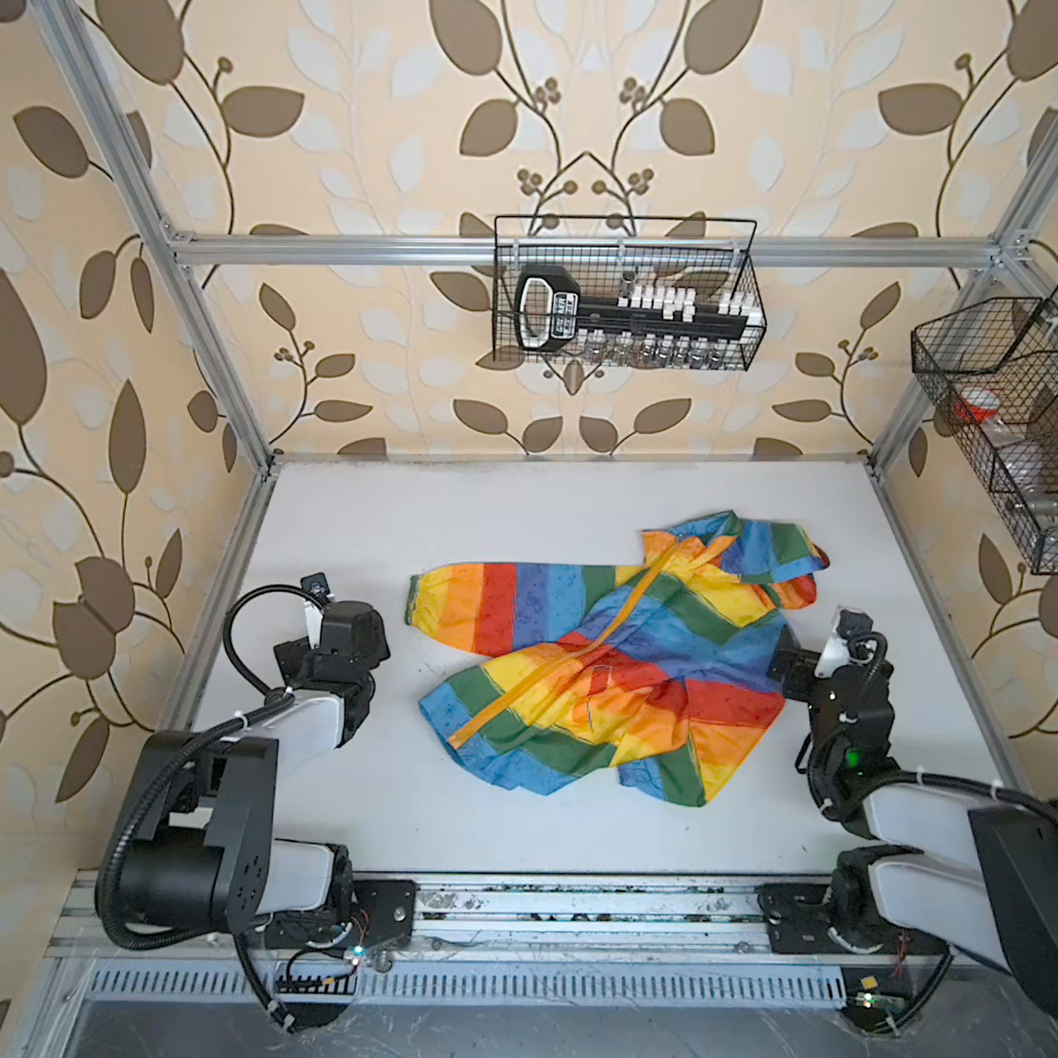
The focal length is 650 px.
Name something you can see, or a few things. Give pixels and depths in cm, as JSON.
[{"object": "black white tool in basket", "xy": [551, 312], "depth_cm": 84.9}, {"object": "red lidded clear container", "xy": [975, 405], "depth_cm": 81.9}]
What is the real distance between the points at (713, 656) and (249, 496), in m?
0.89
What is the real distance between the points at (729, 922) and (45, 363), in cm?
101.4
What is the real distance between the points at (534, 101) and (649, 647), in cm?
73.2
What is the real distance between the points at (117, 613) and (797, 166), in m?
1.08
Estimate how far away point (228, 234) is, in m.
0.93
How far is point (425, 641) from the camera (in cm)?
98.5
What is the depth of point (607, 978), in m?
0.72
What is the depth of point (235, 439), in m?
1.19
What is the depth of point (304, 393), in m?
1.16
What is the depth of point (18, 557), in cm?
70.4
